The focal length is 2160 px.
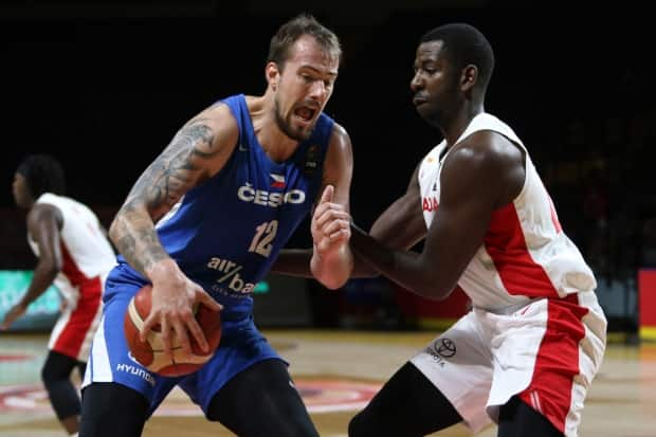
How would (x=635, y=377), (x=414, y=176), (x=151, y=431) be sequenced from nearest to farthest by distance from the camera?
(x=414, y=176), (x=151, y=431), (x=635, y=377)

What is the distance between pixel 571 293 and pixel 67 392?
6015mm

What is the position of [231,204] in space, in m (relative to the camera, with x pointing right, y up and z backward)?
(-0.32, 0.04, -7.05)

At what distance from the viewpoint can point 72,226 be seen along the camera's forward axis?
1334 centimetres

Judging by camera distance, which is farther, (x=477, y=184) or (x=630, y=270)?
(x=630, y=270)

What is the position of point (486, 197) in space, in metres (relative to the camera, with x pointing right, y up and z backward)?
(0.50, 0.07, -6.85)

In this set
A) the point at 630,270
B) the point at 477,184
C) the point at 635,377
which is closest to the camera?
the point at 477,184

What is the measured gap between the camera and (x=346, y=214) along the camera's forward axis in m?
6.91

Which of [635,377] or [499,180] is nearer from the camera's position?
[499,180]

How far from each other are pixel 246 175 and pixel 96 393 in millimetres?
857

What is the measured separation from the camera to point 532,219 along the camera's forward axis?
7.06 metres

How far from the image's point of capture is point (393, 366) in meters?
21.8

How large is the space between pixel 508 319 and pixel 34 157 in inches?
276

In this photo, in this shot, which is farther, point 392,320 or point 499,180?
point 392,320

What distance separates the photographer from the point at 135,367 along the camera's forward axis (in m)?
6.89

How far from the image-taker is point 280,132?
23.7ft

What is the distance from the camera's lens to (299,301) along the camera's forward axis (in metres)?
34.6

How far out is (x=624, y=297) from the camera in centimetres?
2975

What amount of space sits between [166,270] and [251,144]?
1.13 metres

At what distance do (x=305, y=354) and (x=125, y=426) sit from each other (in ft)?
59.0

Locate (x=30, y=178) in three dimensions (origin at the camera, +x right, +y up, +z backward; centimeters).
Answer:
(-185, 25, -1342)

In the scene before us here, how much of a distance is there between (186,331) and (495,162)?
4.55 ft

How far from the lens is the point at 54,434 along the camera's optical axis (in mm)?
13414
